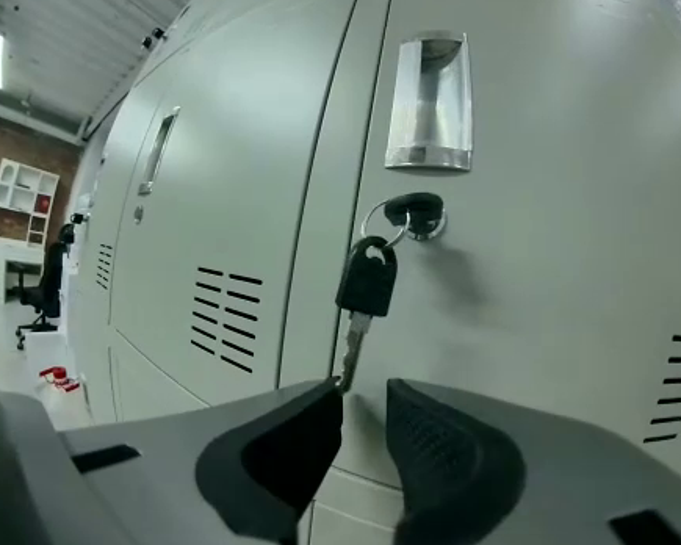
point 475,126 vs the smooth grey metal locker door @ 573,220, which is further away Of point 475,126 and the smooth grey metal locker door @ 573,220, the more remote from the camera is point 475,126.
Check whether the distance from the camera to point 360,456 exceeds 30 centimetres. (yes/no) no
From where this photo was taken, how far away is the black-capped key @ 368,279, in cm? The distance from the camera to the black-capped key @ 368,279 is 10.8 centimetres.
So how far away from us is point 179,180 in this picture, in cm? From the lens, point 179,180 is about 21.9 centimetres away.
